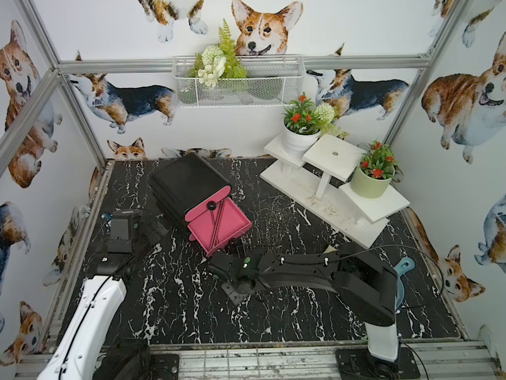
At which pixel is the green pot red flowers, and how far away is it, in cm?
(372, 177), 83.4 cm
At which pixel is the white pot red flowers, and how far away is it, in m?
(303, 122), 0.921 m
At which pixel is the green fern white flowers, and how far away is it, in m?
(213, 63), 0.810 m
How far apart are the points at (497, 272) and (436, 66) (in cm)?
62.7
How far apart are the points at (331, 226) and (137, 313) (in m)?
0.68
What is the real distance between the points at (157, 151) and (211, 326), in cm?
73.4
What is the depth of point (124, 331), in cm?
82.0
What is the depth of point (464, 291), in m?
0.87
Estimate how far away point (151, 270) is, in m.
0.93
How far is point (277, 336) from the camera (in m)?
0.81
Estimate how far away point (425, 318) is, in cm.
83.3
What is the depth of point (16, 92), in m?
0.77
